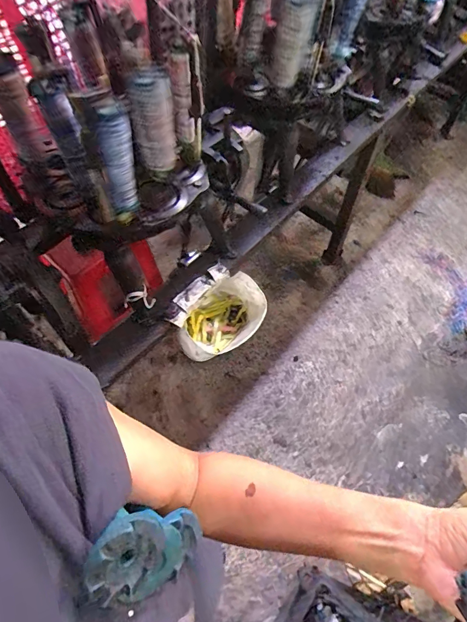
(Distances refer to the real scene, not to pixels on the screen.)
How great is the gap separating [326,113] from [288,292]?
28.04 inches

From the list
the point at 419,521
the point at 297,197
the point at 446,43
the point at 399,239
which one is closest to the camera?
the point at 419,521

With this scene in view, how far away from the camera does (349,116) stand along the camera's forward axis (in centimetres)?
107.8

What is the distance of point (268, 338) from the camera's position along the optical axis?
1.458 meters

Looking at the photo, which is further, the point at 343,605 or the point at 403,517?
the point at 343,605

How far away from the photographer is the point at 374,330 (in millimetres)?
1483

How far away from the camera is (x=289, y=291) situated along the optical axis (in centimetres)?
158.7

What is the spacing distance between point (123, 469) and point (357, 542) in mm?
181

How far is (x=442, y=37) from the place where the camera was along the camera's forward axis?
123.9cm

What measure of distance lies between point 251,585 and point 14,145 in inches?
47.96

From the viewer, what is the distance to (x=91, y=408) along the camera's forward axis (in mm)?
229

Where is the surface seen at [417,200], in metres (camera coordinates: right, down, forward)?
(0.877, -0.528, 1.793)

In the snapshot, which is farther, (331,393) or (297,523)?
(331,393)

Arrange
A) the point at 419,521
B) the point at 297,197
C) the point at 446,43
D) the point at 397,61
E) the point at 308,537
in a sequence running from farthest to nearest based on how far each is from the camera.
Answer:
the point at 446,43, the point at 397,61, the point at 297,197, the point at 308,537, the point at 419,521

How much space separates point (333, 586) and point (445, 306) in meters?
1.176

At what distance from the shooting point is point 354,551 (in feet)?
0.919

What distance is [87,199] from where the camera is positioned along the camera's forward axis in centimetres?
59.5

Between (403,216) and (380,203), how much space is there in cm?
12.3

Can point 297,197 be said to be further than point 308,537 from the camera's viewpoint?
Yes

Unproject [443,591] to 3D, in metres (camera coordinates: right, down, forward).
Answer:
(0.136, 0.182, 0.243)

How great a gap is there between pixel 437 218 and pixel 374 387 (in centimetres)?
91.5

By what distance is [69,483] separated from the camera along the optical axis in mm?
203

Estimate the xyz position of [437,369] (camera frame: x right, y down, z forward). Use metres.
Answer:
(0.768, 0.219, 1.414)
